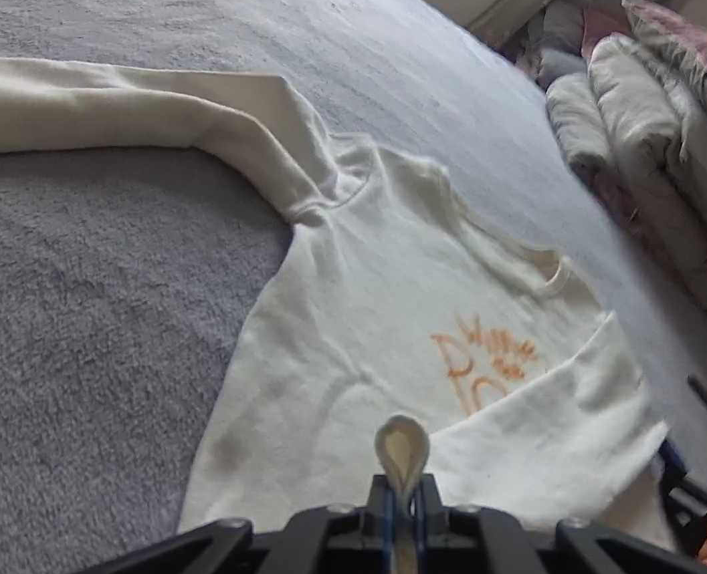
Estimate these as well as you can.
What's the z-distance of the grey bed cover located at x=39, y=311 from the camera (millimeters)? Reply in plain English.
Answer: 163 millimetres, roughly.
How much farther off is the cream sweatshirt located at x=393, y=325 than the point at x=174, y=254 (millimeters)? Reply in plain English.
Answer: About 50 millimetres further away.
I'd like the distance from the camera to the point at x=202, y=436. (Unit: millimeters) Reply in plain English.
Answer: I'd say 174 millimetres.
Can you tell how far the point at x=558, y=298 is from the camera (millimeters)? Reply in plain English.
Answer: It's 417 millimetres away.
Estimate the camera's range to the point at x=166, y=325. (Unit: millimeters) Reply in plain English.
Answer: Depth: 192 millimetres.
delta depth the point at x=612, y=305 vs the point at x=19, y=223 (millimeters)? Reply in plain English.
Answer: The point at x=612, y=305 is 357 millimetres farther back.
